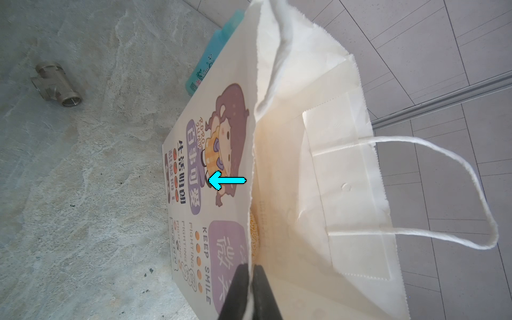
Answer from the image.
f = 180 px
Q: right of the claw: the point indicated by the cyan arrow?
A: No
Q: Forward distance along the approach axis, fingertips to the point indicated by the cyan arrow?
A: 6.5 centimeters
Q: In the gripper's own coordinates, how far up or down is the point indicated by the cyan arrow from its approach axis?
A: 1.3 centimeters up
